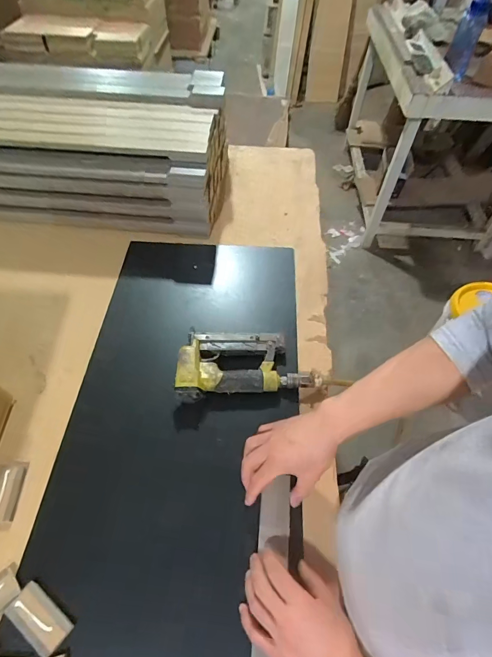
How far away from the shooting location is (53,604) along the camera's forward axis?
1.287 ft

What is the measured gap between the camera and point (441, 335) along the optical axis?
38.6 centimetres

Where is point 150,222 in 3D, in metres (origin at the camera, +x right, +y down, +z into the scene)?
(-0.216, -0.230, 0.813)

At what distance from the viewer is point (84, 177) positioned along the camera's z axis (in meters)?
0.744

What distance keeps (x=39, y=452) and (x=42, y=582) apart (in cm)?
18.0

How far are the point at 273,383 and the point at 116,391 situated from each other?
10.94 inches

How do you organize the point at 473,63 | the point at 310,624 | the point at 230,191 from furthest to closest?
the point at 473,63
the point at 230,191
the point at 310,624

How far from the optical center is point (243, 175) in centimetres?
96.3

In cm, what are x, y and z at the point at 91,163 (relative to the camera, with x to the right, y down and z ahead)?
(-31.2, -32.5, 74.1)

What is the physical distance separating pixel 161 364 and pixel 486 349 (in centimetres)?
50.7

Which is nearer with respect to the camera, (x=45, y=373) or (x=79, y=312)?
(x=45, y=373)

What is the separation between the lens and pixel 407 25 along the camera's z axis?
6.248 feet

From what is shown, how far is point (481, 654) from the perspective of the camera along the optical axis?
0.204 meters

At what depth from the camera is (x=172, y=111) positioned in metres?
0.793

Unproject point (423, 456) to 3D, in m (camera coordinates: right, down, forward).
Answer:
(0.185, 0.136, 0.347)

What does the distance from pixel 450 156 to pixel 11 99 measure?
2517 millimetres

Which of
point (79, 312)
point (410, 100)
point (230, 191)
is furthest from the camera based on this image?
point (410, 100)

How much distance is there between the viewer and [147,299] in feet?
2.291

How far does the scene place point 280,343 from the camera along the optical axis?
2.033ft

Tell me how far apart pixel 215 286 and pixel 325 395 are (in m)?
0.324

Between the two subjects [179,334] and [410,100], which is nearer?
[179,334]

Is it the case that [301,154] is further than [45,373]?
Yes

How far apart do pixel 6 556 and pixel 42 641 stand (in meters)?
0.118
